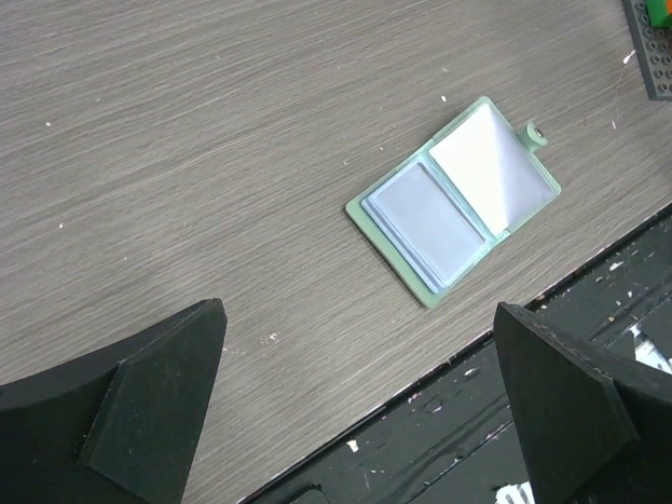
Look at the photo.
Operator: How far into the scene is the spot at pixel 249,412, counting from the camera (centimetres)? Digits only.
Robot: 31.9
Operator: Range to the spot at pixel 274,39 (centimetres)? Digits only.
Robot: 38.2
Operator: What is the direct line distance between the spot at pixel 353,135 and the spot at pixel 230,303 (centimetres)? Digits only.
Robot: 16.5
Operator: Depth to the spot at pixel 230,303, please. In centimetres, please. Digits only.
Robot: 33.2
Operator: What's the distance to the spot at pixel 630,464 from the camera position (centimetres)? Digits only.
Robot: 7.1
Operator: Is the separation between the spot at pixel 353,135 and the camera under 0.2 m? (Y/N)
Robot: N
